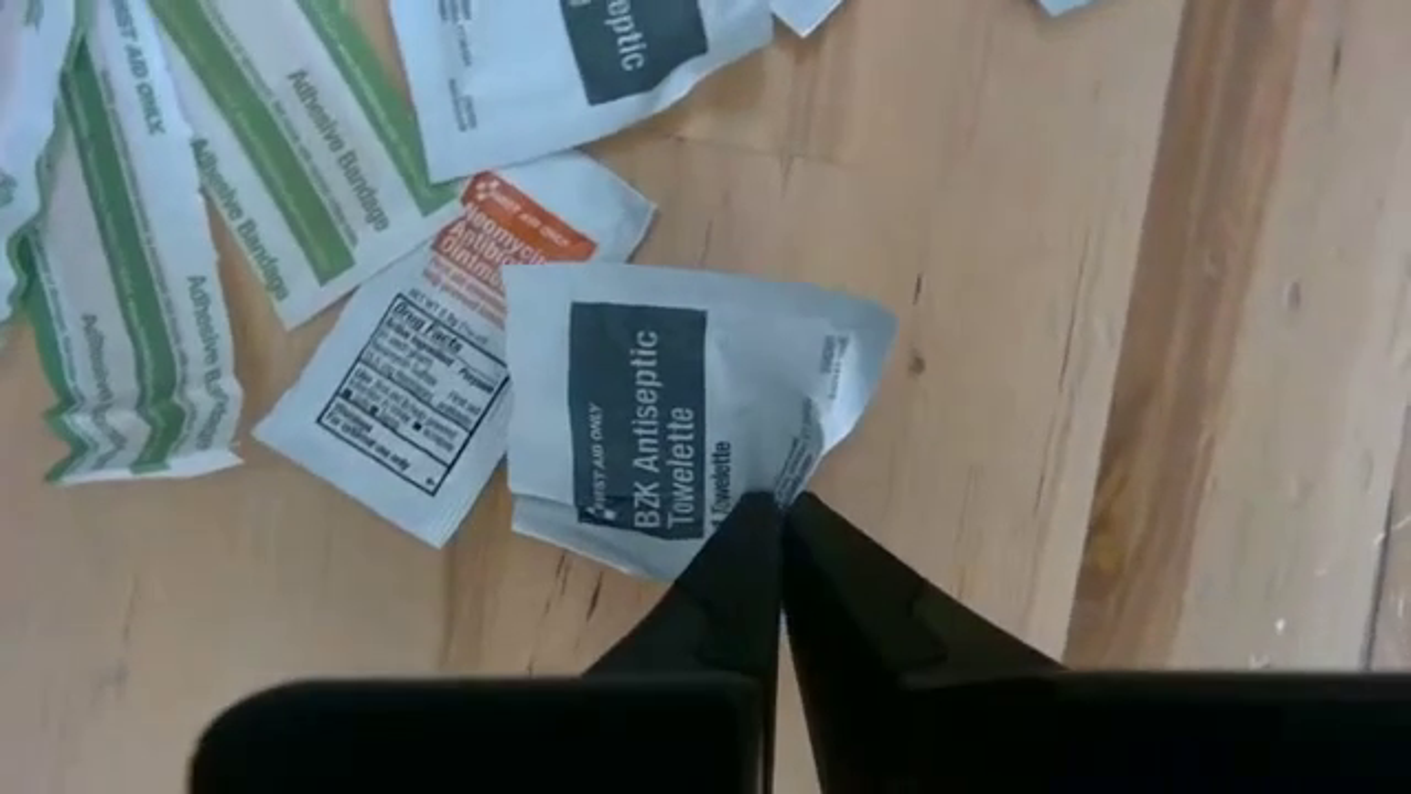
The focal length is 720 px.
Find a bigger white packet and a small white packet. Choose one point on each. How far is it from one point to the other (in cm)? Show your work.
Bigger white packet: at (325, 197), depth ≈ 9.8 cm
Small white packet: at (536, 73), depth ≈ 9.6 cm
Difference across the image ≈ 3.4 cm
Depth difference = 9.8 − 9.6 = 0.2 cm
Total distance = √(difference across the image² + depth difference²) = √(3.4² + 0.2²) = 3.4 cm
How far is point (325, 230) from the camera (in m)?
0.099
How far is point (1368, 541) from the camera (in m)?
0.102
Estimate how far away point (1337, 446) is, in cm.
10.1
